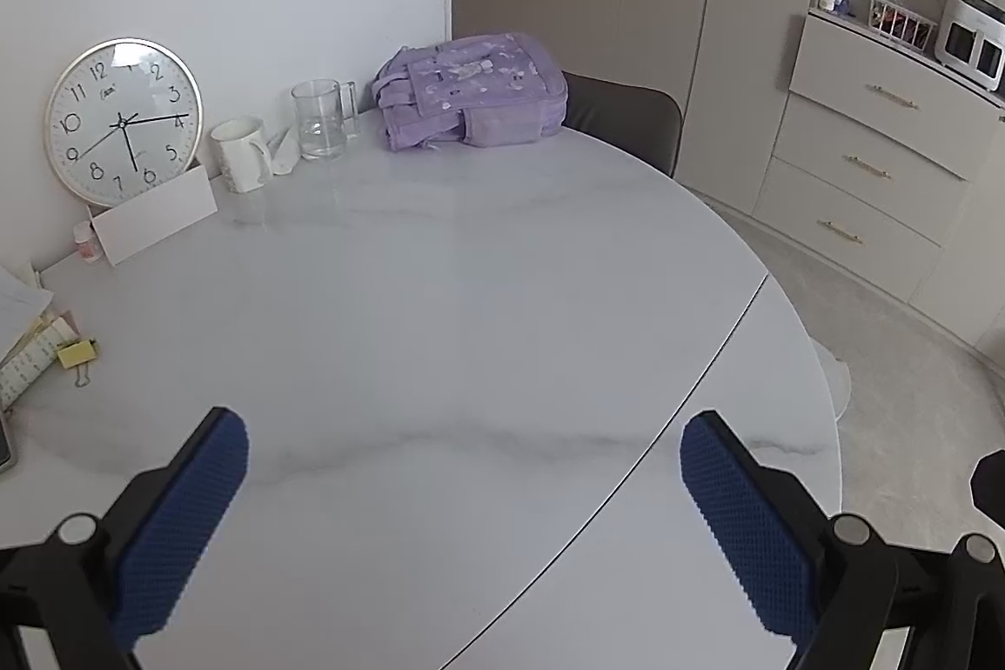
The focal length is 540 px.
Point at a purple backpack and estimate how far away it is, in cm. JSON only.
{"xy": [472, 91], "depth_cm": 88.0}
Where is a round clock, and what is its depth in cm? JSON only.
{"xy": [123, 123], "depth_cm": 64.9}
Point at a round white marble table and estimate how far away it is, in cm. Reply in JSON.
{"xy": [472, 316], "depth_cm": 60.2}
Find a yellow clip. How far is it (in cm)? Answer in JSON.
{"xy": [77, 356], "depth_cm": 51.9}
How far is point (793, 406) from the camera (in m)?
0.493
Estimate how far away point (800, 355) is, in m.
0.547
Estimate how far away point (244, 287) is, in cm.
63.8
